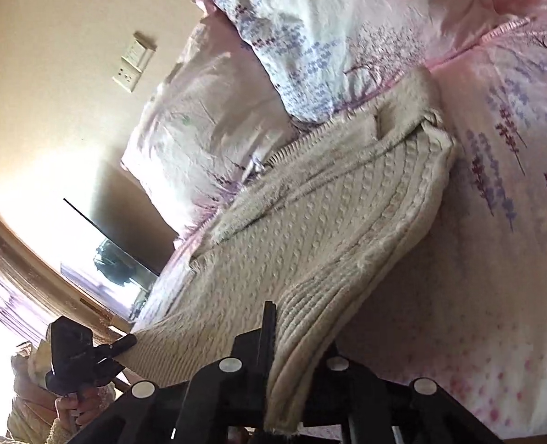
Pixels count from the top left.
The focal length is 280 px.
range to pixel (383, 148)	31.0 centimetres
pixel (415, 326) distance to camera	16.5 centimetres
lens-to-pixel (285, 200) distance	43.9 centimetres
pixel (248, 99) range from camera	51.2 centimetres
pixel (460, 120) z distance from camera	24.2 centimetres
nearer the camera, pixel (212, 85) or pixel (125, 71)	pixel (212, 85)
range pixel (125, 71) to pixel (383, 148)	67.3 centimetres
